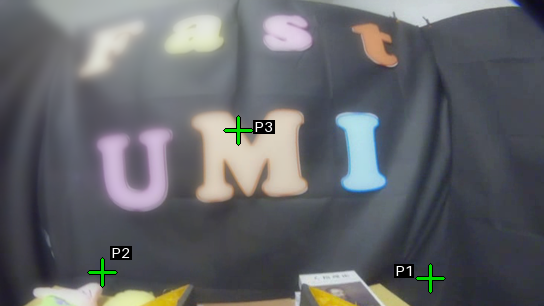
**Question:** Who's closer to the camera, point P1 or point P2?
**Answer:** point P2

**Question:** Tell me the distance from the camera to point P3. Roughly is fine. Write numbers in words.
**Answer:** seven hundred eighty-nine millimetres

